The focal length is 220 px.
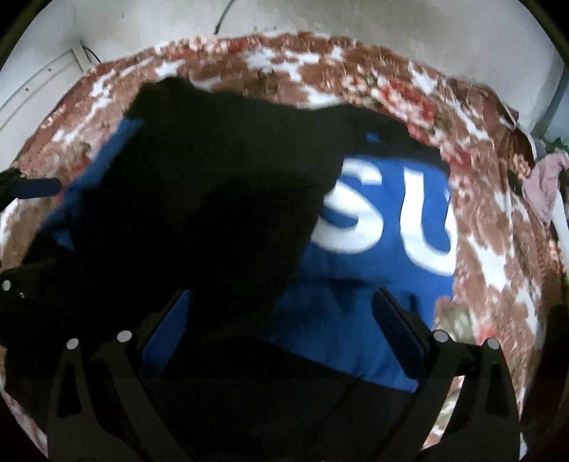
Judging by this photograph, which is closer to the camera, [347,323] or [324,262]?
[347,323]

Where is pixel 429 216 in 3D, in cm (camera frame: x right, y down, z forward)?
(13.9, -1.3, 17.7)

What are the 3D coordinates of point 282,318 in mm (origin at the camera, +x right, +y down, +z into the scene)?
(-1, 64, 150)

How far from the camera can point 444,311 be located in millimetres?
178

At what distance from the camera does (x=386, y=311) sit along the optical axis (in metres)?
0.093

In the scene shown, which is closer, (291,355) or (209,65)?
(291,355)

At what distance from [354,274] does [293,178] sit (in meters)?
0.097

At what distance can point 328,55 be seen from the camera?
0.449 meters

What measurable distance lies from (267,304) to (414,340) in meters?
0.109

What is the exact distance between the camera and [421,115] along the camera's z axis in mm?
401

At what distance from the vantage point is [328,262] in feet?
0.570

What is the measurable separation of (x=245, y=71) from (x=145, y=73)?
32.7 centimetres

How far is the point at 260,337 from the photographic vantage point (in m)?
0.142

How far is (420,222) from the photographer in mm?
176

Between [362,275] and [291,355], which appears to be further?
[362,275]

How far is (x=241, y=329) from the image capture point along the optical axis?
144mm

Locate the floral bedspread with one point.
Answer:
[498,248]

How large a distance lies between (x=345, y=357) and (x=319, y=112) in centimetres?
24.7
